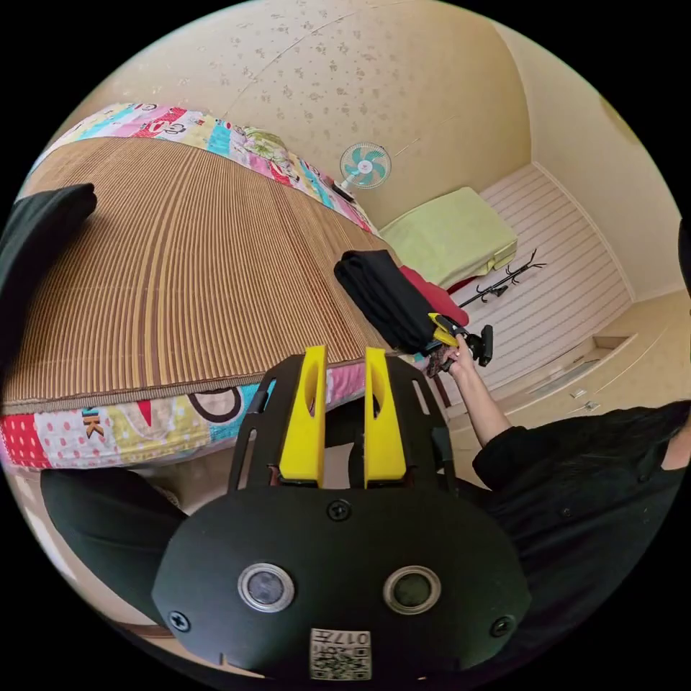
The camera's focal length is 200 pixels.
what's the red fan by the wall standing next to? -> the fan is teal, not red; it's by the bed
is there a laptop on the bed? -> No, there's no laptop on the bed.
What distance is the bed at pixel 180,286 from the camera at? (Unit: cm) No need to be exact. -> 24 cm
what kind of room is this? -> a bedroom
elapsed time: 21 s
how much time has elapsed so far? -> 21 s
